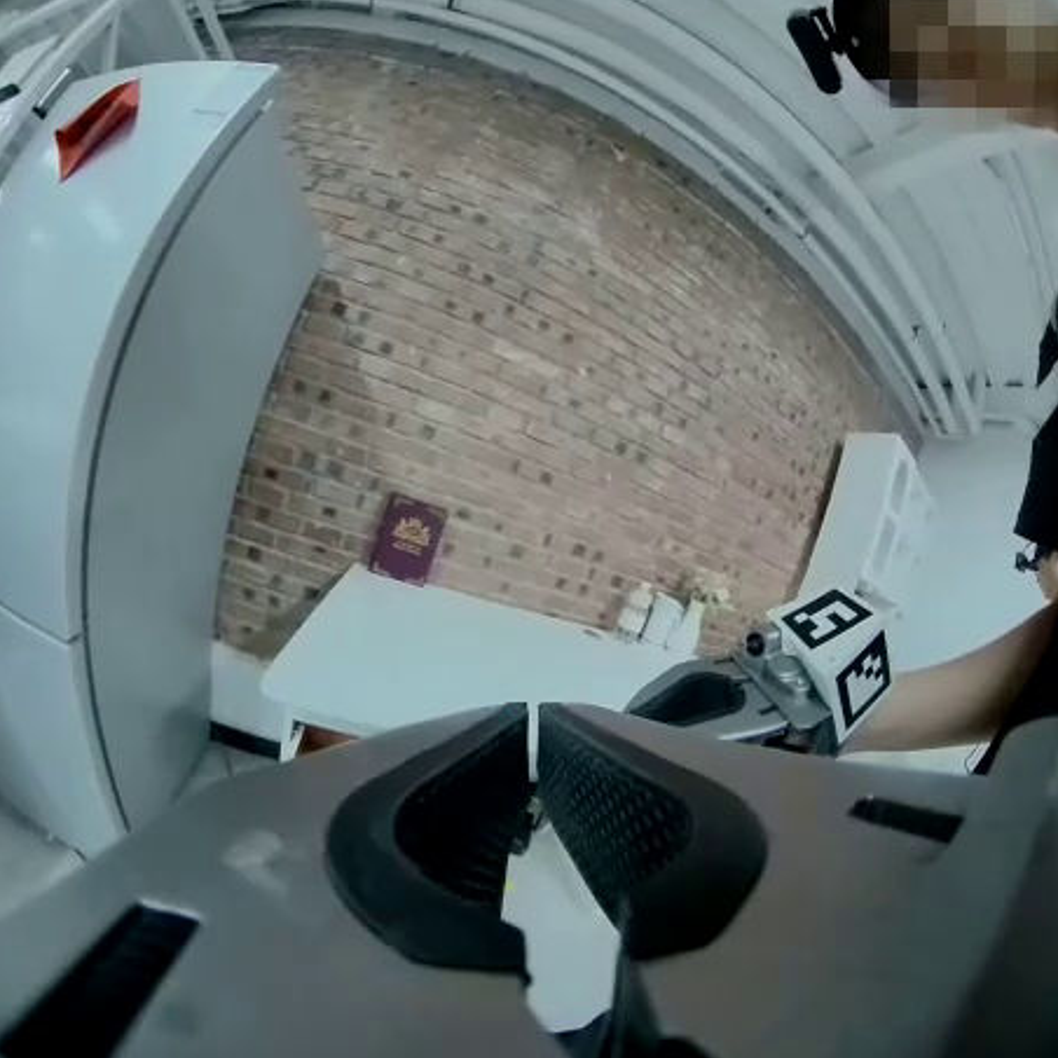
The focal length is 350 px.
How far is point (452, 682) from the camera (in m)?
0.571
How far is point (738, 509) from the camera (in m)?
1.241
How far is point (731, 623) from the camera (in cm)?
135.0
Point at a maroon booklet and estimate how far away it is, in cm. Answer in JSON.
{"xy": [406, 548], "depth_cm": 90.2}
